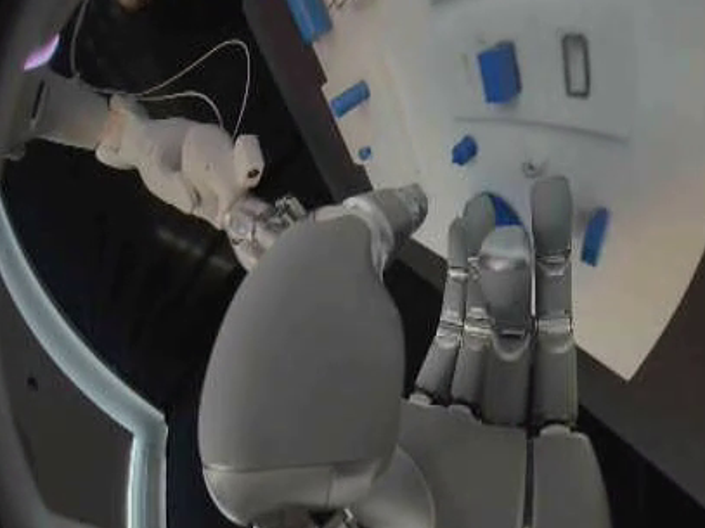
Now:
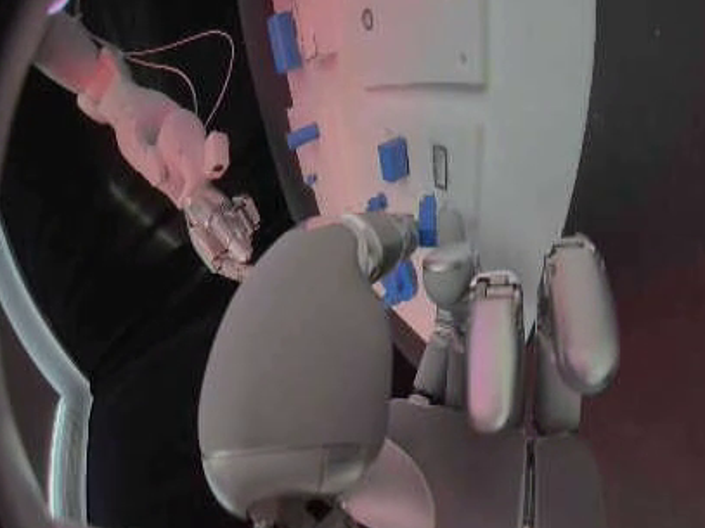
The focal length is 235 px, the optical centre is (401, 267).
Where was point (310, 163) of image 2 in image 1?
[359, 133]
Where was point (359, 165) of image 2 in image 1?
[432, 108]
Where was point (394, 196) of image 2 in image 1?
[487, 134]
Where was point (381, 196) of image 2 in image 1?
[468, 139]
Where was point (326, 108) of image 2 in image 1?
[373, 55]
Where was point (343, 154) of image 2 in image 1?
[406, 103]
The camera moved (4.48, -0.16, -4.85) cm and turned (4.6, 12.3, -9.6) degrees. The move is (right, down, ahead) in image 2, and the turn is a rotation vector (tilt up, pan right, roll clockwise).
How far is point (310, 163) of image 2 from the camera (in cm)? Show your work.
Same point in image 1: (359, 133)
Lens distortion: too large to triangulate
Estimated depth ≈ 32.3 cm
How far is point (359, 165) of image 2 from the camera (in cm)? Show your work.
Same point in image 1: (432, 108)
Lens distortion: too large to triangulate
Estimated depth ≈ 22.8 cm
